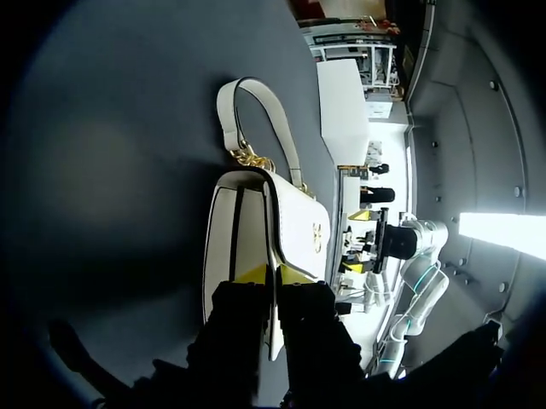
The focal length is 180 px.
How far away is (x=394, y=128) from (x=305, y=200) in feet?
18.50

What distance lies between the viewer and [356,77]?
0.45 meters

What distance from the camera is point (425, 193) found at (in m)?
3.52

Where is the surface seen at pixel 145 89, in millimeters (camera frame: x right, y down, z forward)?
(-74, -66, 70)

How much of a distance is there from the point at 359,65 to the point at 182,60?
3.88 metres

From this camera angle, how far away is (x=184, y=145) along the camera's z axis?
0.347 ft

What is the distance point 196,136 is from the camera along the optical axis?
0.11m

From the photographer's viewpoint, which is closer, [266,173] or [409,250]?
[266,173]

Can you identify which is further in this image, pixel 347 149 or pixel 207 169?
pixel 347 149

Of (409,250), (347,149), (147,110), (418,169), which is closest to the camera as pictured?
(147,110)

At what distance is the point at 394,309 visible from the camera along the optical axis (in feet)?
11.81

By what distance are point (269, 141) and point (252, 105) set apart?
53mm

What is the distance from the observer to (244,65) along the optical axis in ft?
0.50

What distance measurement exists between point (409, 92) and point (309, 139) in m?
5.12

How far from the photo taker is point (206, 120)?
0.12 m

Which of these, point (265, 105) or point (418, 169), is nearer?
point (265, 105)

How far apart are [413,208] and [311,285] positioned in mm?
5467

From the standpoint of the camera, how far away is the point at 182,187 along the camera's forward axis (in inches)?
4.25

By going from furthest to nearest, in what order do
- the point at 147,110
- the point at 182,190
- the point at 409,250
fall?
the point at 409,250, the point at 182,190, the point at 147,110

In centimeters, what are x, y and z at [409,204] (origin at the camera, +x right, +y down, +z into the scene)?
(389.5, 5.0, 409.0)

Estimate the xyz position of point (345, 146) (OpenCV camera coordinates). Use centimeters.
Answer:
(23.6, -18.6, 53.7)

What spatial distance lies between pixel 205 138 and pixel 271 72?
170mm

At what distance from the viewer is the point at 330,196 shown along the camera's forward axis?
2.319 ft
